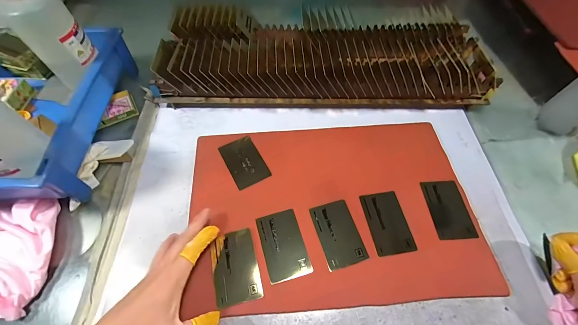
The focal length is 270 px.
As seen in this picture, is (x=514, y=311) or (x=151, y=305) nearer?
(x=151, y=305)

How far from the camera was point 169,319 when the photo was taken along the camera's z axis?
25.3 cm

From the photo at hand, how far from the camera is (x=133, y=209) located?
0.377m

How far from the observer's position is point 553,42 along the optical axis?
542 millimetres

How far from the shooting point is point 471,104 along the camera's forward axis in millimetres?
473

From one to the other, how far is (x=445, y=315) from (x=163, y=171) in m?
0.420

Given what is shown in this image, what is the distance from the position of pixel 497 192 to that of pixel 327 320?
0.312 m

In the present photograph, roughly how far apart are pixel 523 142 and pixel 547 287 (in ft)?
0.754

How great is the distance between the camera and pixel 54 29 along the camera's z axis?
36.3cm

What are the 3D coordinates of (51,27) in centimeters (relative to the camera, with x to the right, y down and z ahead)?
(-31.9, -18.2, 36.0)

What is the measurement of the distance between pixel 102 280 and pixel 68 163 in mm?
158

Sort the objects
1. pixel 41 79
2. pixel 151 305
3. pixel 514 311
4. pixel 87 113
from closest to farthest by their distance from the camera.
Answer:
pixel 151 305 → pixel 514 311 → pixel 87 113 → pixel 41 79

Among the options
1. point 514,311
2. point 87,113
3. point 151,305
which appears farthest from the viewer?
point 87,113

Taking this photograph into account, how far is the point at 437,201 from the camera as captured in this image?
37.2cm

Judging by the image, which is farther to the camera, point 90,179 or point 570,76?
point 570,76

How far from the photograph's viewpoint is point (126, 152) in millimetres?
428

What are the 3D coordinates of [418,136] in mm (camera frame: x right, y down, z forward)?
(213, -43, 439)

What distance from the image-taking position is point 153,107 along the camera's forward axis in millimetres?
479

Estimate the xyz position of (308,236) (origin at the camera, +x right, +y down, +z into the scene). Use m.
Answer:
(0.025, 0.096, 0.349)

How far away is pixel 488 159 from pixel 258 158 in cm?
36.6

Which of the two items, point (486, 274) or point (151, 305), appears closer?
point (151, 305)

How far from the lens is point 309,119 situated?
1.535 feet

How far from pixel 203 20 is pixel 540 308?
0.629 m
